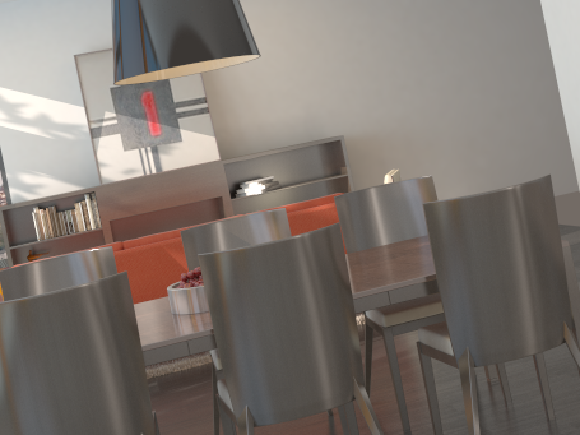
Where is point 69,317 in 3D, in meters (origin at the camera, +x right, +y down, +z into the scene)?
(-0.66, 0.29, 3.49)

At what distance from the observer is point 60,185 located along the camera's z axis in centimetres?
1161

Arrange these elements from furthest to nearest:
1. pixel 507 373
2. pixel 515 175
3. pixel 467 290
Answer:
pixel 515 175
pixel 507 373
pixel 467 290

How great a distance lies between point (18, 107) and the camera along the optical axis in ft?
37.8

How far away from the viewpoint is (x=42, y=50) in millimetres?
11529

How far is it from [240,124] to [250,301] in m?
8.38

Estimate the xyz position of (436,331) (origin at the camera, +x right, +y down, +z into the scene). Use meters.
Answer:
(0.53, 0.41, 4.12)

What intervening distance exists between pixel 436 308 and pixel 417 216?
0.63m

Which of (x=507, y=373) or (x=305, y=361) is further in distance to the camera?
(x=507, y=373)

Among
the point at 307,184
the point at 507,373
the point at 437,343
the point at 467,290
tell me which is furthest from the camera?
the point at 307,184

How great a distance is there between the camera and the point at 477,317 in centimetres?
380

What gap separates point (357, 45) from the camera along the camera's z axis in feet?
39.6

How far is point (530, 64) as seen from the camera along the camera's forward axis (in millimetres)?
12416

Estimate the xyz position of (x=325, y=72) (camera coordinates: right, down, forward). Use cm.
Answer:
(38, -155, 1203)

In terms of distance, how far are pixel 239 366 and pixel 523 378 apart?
1866 mm

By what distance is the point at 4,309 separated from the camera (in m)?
3.49

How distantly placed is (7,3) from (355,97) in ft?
12.1

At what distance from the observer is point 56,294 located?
3.47 metres

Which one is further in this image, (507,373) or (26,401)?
(507,373)

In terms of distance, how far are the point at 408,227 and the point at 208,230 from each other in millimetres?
921

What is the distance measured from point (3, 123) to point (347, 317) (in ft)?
27.6

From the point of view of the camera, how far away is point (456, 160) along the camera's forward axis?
1231cm
